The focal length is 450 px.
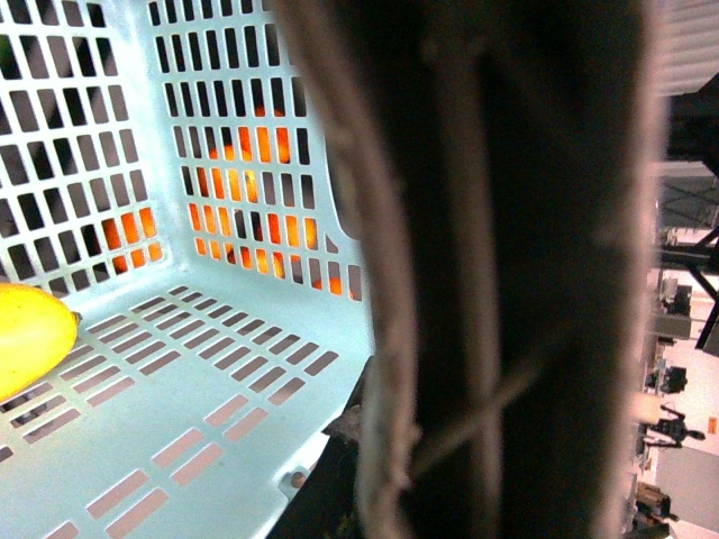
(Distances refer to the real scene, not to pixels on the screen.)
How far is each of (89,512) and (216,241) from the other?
198mm

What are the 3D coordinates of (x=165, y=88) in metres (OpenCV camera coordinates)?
(-0.128, -0.125, 0.296)

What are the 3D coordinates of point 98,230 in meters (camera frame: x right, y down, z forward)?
(-0.174, -0.030, 0.298)

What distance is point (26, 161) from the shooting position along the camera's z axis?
25.4 cm

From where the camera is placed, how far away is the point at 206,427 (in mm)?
219

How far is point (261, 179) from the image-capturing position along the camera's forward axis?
288 mm

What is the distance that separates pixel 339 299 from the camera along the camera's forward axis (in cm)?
29.4

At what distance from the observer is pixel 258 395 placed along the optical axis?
236 mm

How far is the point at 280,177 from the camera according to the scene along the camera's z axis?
0.281m

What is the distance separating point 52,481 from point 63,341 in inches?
3.16

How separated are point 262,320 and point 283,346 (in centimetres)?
3.1

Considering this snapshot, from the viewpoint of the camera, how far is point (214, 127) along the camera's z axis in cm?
28.8

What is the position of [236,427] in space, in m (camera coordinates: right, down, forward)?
(-0.059, 0.074, 0.217)

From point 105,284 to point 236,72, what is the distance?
0.172 m

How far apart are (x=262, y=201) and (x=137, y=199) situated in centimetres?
9.8

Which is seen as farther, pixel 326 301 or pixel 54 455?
pixel 326 301

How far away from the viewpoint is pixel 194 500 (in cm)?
18.3

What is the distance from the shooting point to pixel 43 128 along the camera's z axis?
25.4 centimetres

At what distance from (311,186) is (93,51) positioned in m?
0.152

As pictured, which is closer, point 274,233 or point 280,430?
point 280,430

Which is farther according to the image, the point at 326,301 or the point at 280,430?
the point at 326,301
